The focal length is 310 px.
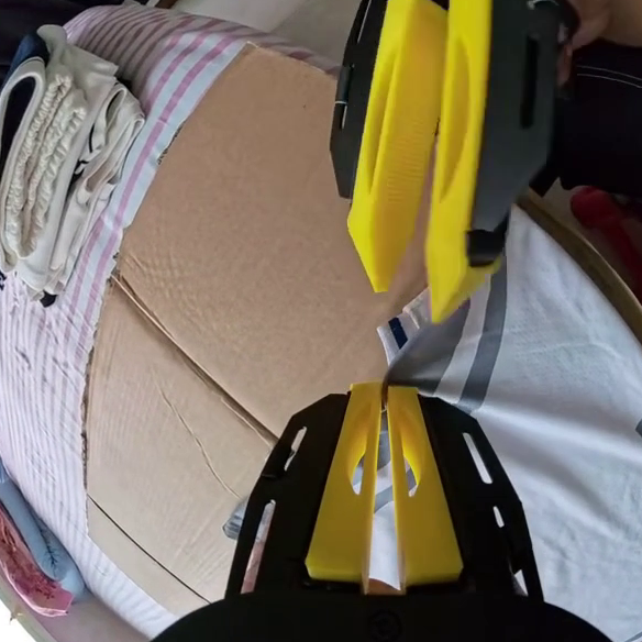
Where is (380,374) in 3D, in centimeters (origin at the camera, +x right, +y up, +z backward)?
(4.9, -4.3, -25.0)

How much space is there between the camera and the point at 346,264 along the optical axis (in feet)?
0.814

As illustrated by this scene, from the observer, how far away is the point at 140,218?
31.9 centimetres

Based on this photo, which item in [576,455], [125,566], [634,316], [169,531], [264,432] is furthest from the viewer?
[125,566]

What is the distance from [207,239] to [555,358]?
0.317m

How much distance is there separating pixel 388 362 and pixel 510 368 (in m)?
0.096

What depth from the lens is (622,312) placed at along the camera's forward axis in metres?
0.165

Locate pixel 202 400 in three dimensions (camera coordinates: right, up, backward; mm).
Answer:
(-133, -82, -326)

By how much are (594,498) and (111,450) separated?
678mm

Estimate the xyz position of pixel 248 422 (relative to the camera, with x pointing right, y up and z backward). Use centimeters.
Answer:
(-7.8, -10.2, -30.9)

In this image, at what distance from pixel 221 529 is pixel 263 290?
0.353m

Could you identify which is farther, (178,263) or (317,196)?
(178,263)

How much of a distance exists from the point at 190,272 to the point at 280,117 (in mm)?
165

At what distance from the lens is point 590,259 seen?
174mm

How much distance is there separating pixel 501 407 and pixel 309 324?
172 millimetres

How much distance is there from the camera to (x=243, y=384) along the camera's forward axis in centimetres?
30.1

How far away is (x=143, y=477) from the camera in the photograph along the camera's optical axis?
418 millimetres

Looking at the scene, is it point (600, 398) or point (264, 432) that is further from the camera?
point (264, 432)

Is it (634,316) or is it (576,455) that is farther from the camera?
(576,455)

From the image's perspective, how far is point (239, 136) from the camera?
26.5cm

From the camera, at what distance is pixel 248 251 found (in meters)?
0.276

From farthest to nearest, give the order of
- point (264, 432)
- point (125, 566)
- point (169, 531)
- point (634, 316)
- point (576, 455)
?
point (125, 566), point (169, 531), point (264, 432), point (576, 455), point (634, 316)

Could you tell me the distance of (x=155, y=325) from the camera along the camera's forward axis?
0.330 meters
